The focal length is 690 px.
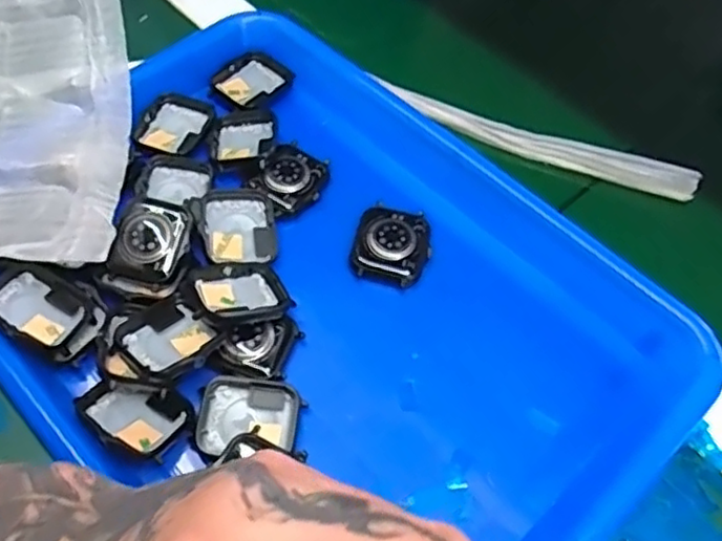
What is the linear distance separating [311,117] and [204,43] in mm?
79

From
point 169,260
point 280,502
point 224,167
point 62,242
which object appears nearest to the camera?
point 280,502

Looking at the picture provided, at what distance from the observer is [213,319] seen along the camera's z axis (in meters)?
0.304

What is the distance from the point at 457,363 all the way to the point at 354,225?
0.089 meters

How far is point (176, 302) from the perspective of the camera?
1.059ft

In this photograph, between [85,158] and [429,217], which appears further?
[429,217]

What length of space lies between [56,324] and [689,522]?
0.295 m

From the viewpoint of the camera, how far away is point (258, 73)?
0.418 metres

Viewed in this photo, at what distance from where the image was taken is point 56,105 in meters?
0.344

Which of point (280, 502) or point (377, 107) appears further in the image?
point (377, 107)

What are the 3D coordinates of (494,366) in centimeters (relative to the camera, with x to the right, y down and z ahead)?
(6.5, 4.7, 34.1)

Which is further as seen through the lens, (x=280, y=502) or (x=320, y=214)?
(x=320, y=214)

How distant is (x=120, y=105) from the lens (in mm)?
335

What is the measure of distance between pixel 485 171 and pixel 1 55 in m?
0.260

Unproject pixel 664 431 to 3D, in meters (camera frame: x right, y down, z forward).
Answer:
(0.127, 0.068, 0.298)

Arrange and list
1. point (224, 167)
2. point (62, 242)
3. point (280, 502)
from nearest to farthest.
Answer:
point (280, 502) → point (62, 242) → point (224, 167)

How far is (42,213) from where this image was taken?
0.311 metres

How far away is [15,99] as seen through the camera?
0.344 meters

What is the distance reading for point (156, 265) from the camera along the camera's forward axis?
32.9 centimetres

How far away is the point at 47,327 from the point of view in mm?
311

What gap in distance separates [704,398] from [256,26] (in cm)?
31.0

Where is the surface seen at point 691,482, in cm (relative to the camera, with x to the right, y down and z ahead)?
(14.6, 9.4, 31.5)

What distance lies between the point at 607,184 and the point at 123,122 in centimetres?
27.1
